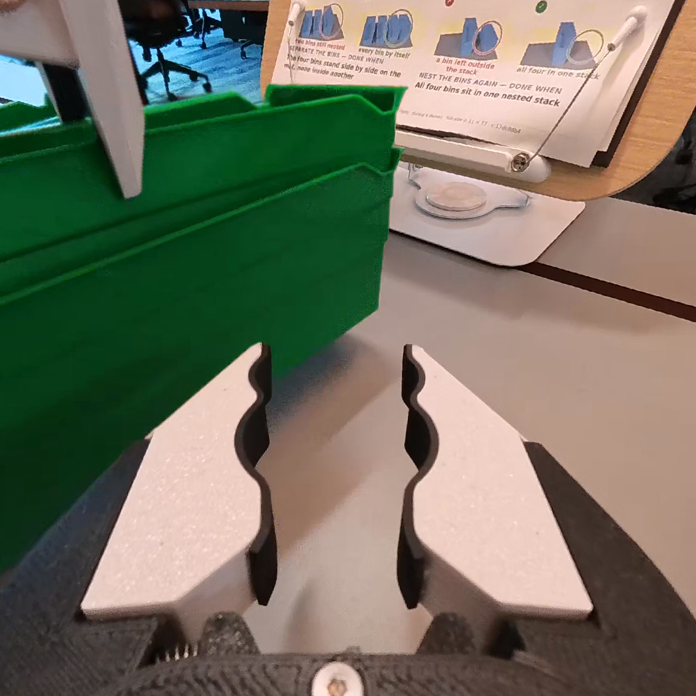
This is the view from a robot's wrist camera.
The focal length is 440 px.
As seen in the photo, which lies farther from the camera: the wooden stand at (x=677, y=83) or the point at (x=140, y=427)? Answer: wooden stand at (x=677, y=83)
So is the bench at (x=606, y=429) further from the camera than 21 cm, would you say? (Y/N) Answer: Y
What depth does the camera see the point at (x=219, y=221) at in cm? Leave out the unit. Answer: 18.6
Judge whether the point at (x=529, y=390) lies more than 50 cm away from the camera. (Y/N) Answer: N
Determine the additional camera distance of the point at (x=504, y=353) over the point at (x=378, y=89). Measure in cm. Leave out the unit. Answer: 7.9
